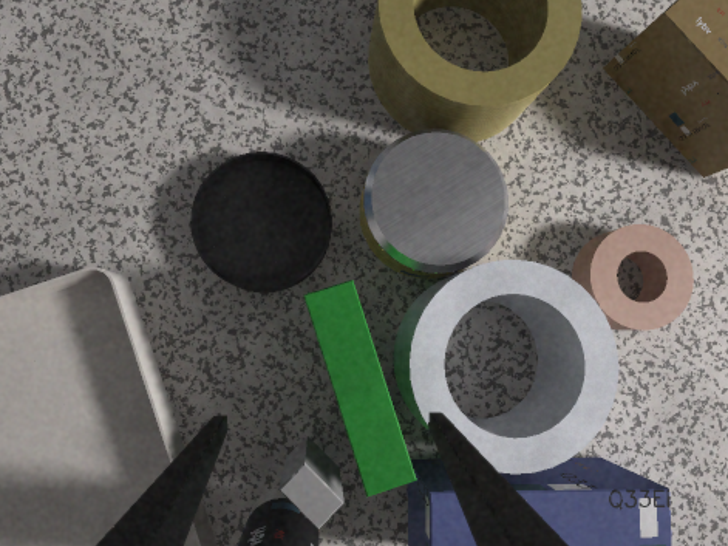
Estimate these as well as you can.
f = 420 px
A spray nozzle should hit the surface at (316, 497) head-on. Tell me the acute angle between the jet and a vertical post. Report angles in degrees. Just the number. 0
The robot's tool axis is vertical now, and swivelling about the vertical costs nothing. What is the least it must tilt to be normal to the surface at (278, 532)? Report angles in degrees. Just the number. 90
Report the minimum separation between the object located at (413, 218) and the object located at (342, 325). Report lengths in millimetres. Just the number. 29
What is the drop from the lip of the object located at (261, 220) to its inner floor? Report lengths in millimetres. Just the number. 10
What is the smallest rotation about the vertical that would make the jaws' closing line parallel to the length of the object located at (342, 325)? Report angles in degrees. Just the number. 73
